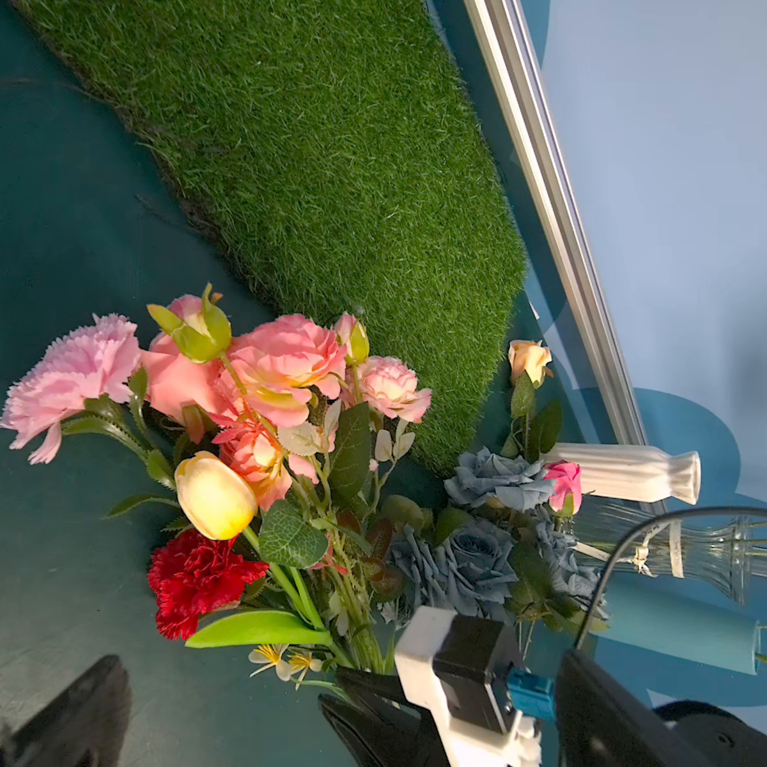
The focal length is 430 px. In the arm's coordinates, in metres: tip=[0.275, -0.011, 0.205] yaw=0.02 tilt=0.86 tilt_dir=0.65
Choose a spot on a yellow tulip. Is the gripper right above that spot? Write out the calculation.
Yellow tulip: pixel (213, 495)
Where the gripper would land: (105, 512)
Error right in the picture ≈ 0.029 m
Error up in the picture ≈ 0.014 m
Picture right, in the arm's axes = (cos(yaw), sin(yaw)) = (cos(0.02), sin(0.02)) = (1.000, 0.020)
Picture up, in the arm's axes = (-sin(yaw), cos(yaw)) = (-0.020, 1.000)
Move = error right * picture right + error up * picture up = 0.029 * (1.000, 0.020) + 0.014 * (-0.020, 1.000) = (0.029, 0.015) m
Target = tip + move = (0.275, -0.011) + (0.029, 0.015) = (0.304, 0.004) m
Length of the move = sqrt(0.029^2 + 0.015^2) = 0.033 m
Lined up (within 0.02 m)? 0.033 >= 0.02, so no
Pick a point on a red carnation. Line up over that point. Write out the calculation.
Red carnation: pixel (195, 578)
Where the gripper would land: (105, 512)
Error right in the picture ≈ 0.031 m
Error up in the picture ≈ -0.029 m
Picture right, in the arm's axes = (cos(yaw), sin(yaw)) = (cos(0.02), sin(0.02)) = (1.000, 0.020)
Picture up, in the arm's axes = (-sin(yaw), cos(yaw)) = (-0.020, 1.000)
Move = error right * picture right + error up * picture up = 0.031 * (1.000, 0.020) + (-0.029) * (-0.020, 1.000) = (0.032, -0.028) m
Target = tip + move = (0.275, -0.011) + (0.032, -0.028) = (0.307, -0.039) m
Length of the move = sqrt(0.032^2 + (-0.028)^2) = 0.043 m
Lined up before moving (within 0.02 m)? 0.043 >= 0.02, so no
